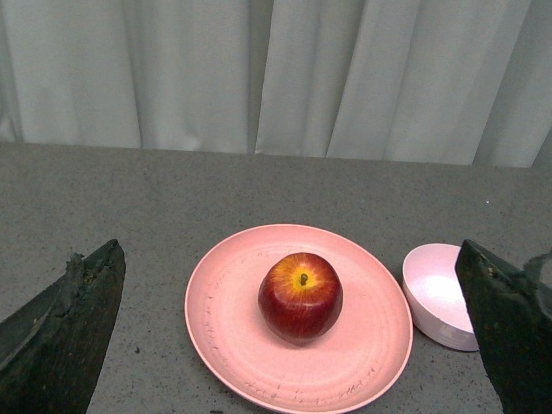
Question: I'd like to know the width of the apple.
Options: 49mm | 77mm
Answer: 77mm

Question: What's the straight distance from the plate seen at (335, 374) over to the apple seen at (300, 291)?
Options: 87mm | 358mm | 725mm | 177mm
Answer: 87mm

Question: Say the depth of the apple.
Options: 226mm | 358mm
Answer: 358mm

